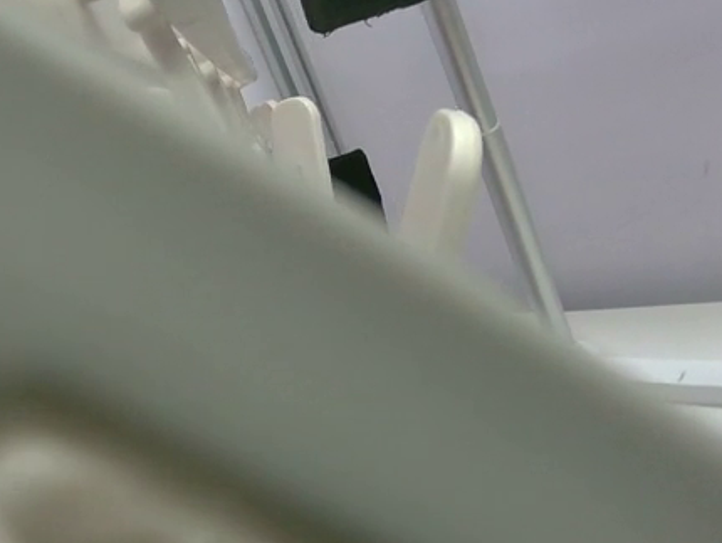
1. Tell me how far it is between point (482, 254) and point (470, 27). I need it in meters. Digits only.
0.238
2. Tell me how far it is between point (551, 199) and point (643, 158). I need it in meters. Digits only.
0.091
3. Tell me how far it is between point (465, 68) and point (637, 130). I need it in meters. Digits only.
0.231
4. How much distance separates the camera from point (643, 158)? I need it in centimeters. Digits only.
58.6
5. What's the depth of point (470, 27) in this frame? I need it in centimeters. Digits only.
57.6
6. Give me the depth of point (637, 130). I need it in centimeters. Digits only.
57.4
